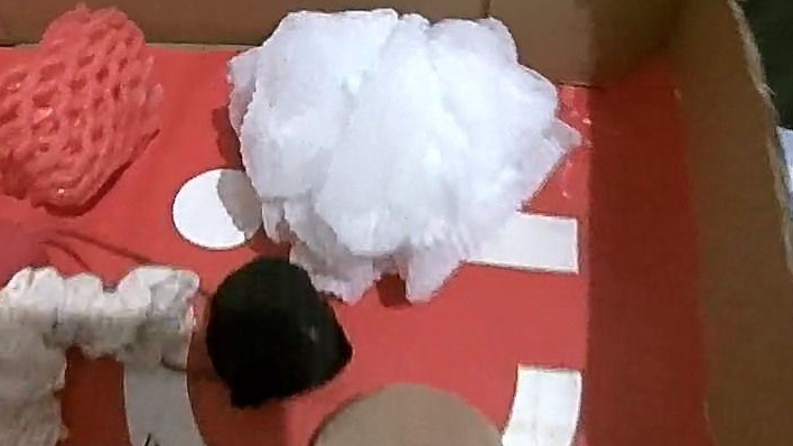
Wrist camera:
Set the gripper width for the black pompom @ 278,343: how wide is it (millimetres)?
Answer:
37 millimetres
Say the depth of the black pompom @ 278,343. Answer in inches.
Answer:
That's 7.0 inches.
